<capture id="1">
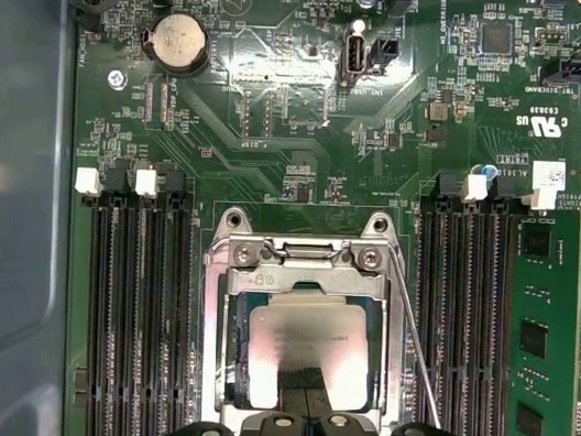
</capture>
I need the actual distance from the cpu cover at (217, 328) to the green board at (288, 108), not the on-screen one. 8.8 cm
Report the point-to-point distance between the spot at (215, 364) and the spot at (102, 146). 9.3 cm
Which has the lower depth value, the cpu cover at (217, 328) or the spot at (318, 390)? The spot at (318, 390)
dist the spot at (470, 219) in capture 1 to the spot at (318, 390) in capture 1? 8.4 cm
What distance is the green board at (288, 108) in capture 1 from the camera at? 16.7 cm
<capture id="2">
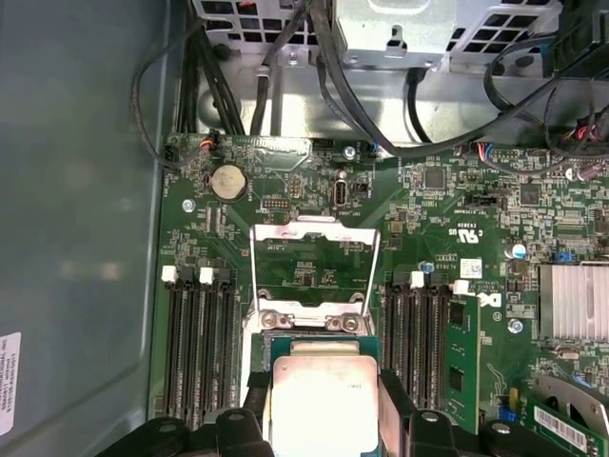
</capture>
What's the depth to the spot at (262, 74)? 24.3 cm
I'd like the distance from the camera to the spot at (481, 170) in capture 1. 17.0 cm
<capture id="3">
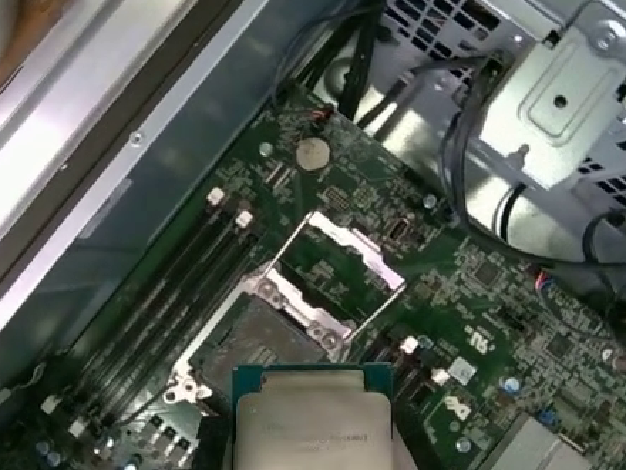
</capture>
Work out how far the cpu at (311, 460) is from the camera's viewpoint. 15.3 cm
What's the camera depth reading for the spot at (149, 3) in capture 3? 35.1 cm
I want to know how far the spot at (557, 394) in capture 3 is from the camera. 33.5 cm
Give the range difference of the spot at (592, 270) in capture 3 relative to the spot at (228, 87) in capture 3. 7.0 cm
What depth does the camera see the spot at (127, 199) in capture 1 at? 15.4 cm
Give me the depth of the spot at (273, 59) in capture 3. 28.8 cm
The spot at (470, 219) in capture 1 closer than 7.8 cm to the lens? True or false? False
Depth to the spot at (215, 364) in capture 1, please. 16.4 cm
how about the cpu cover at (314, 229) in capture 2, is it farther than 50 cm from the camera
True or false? False
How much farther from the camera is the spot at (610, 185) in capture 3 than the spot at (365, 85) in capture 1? 16.7 cm
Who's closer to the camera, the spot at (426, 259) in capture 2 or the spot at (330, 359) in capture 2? The spot at (330, 359) in capture 2
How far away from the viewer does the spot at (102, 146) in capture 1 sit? 16.4 cm
